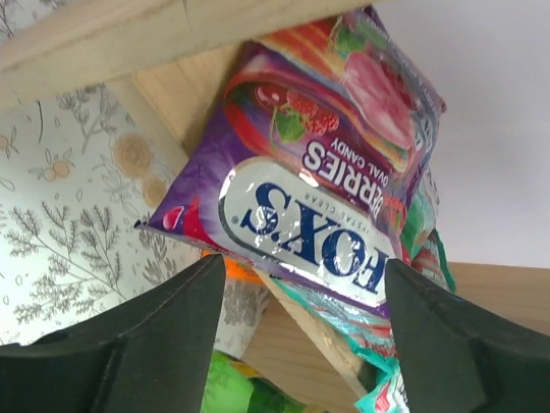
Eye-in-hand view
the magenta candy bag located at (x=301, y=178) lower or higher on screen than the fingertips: higher
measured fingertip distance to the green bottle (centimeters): 21
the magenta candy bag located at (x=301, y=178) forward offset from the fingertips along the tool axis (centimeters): 3
